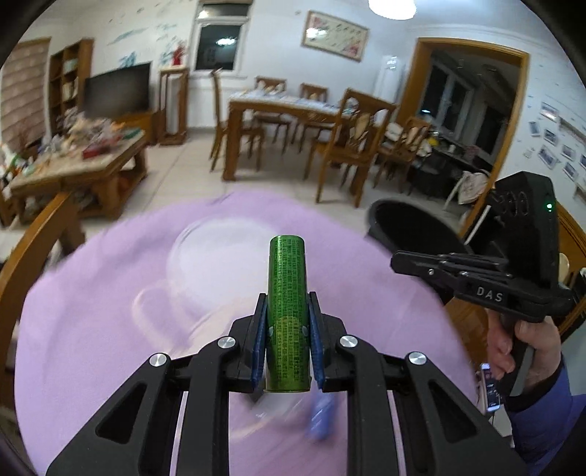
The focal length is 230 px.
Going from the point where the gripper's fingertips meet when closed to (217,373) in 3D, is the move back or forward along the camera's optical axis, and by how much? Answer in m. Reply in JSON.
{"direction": "back", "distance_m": 0.069}

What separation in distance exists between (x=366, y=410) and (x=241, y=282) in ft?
0.696

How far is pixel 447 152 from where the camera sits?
8.163 feet

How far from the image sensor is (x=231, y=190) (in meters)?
1.779

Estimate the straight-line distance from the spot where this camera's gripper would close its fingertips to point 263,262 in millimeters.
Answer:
145

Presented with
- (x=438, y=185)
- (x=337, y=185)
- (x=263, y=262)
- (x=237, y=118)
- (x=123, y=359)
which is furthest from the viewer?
(x=438, y=185)

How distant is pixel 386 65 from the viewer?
225.9 cm

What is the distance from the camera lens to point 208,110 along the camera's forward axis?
2.675 metres

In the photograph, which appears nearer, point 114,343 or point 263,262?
point 114,343

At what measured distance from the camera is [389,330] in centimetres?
22.2

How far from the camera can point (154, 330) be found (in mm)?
180

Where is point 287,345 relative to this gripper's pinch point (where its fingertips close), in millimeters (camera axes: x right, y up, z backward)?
(0, -8, 41)

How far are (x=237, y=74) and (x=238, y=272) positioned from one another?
131.73 inches

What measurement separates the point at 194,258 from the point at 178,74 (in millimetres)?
3158

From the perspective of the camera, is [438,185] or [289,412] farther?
[438,185]

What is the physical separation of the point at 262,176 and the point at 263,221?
1.880 metres

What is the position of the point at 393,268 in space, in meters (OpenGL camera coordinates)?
(0.089, -0.020, -0.177)

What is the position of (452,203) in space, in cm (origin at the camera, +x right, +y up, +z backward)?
(256.8, 65.2, -281.2)

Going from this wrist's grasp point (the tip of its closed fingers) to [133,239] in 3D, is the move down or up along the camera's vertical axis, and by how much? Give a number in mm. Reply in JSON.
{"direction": "up", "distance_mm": 42}

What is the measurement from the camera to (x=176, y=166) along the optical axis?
6.552 feet

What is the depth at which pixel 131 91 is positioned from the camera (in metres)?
1.890

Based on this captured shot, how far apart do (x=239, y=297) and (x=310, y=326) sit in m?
0.150

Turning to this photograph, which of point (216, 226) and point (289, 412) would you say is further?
point (216, 226)

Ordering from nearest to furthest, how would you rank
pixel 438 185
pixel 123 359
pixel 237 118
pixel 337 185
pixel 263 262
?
pixel 123 359, pixel 263 262, pixel 237 118, pixel 337 185, pixel 438 185

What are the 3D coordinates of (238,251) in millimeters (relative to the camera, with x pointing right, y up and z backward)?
(-62, -8, -278)

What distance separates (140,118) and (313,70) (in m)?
2.474

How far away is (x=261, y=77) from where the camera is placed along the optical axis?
2421 mm
